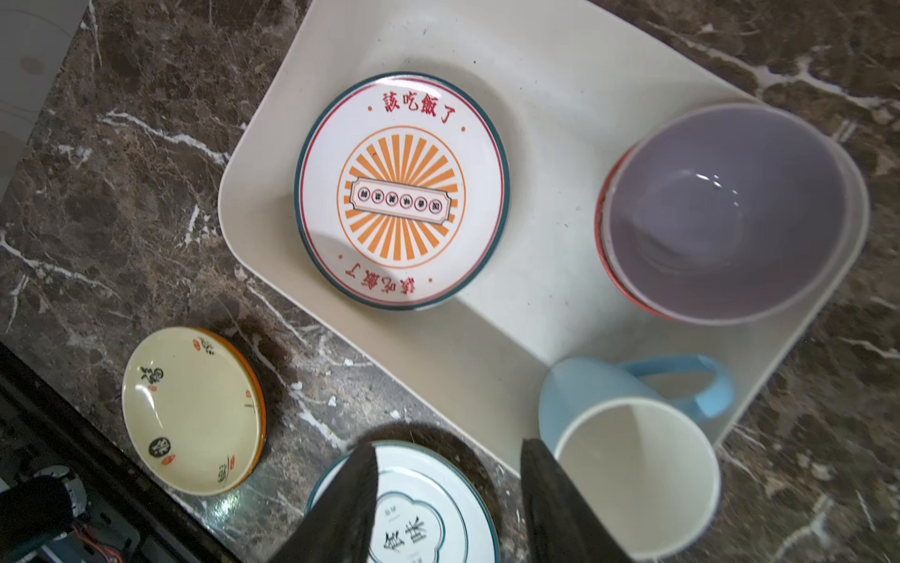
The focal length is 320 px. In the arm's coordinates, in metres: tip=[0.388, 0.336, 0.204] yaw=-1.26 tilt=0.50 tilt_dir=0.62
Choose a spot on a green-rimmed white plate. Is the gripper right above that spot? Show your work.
Green-rimmed white plate: at (401, 186)
Spot straight below the gripper: (480, 341)
Error right in the image: about -0.066 m
Error up in the image: about 0.126 m
Image right, in the arm's axes = (cos(yaw), sin(yaw)) = (cos(-1.26), sin(-1.26)) = (0.306, -0.952)
Image up, in the arm's axes = (-sin(yaw), cos(yaw)) = (0.952, 0.306)
Move = error right * image right + error up * image up = -0.066 * (0.306, -0.952) + 0.126 * (0.952, 0.306) = (0.100, 0.101) m
Target = tip + move = (0.388, 0.336) + (0.100, 0.101) = (0.488, 0.437) m
Distance to move = sqrt(0.100^2 + 0.101^2) = 0.142 m
Lined up (within 0.02 m)? 0.142 >= 0.02, so no
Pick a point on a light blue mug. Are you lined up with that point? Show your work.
Light blue mug: at (654, 479)
Spot straight below the gripper: (480, 341)
Error right in the image: about 0.112 m
Error up in the image: about -0.067 m
Image right, in the arm's axes = (cos(yaw), sin(yaw)) = (cos(-1.26), sin(-1.26)) = (0.306, -0.952)
Image up, in the arm's axes = (-sin(yaw), cos(yaw)) = (0.952, 0.306)
Move = error right * image right + error up * image up = 0.112 * (0.306, -0.952) + (-0.067) * (0.952, 0.306) = (-0.030, -0.127) m
Target = tip + move = (0.388, 0.336) + (-0.030, -0.127) = (0.358, 0.209) m
Distance to move = sqrt((-0.030)^2 + (-0.127)^2) = 0.130 m
Lined up (within 0.02 m)? 0.130 >= 0.02, so no
